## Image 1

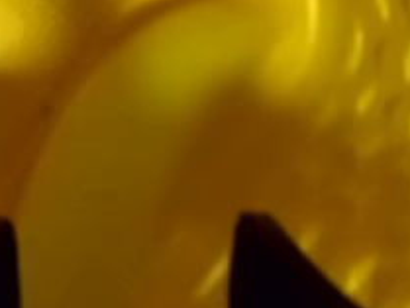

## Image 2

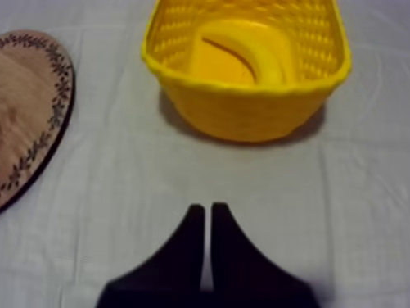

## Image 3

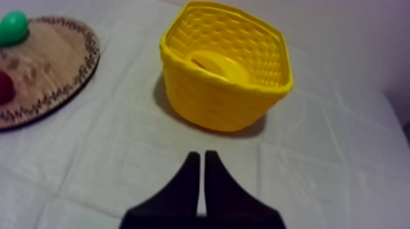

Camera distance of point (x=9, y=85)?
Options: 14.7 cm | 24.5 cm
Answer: 24.5 cm
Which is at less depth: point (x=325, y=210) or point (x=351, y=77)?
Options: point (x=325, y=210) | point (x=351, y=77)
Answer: point (x=325, y=210)
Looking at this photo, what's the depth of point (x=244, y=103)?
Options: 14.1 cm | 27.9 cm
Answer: 27.9 cm
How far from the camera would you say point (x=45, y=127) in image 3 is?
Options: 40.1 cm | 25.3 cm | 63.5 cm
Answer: 25.3 cm
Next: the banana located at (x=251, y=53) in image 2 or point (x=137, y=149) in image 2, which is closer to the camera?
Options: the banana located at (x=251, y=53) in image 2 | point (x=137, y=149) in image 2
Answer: point (x=137, y=149) in image 2
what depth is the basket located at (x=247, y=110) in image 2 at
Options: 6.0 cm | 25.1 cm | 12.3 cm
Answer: 25.1 cm
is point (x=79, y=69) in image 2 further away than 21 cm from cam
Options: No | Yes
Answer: Yes
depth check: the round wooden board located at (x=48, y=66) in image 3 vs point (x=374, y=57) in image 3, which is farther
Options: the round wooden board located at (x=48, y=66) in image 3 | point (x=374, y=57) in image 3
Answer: point (x=374, y=57) in image 3
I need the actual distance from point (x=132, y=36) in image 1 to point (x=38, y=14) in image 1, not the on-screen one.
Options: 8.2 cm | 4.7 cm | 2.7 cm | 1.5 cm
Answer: 2.7 cm
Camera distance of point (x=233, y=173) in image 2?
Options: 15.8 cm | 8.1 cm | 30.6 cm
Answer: 30.6 cm
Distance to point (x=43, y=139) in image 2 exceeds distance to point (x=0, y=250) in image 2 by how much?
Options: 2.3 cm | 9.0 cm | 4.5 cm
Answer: 4.5 cm
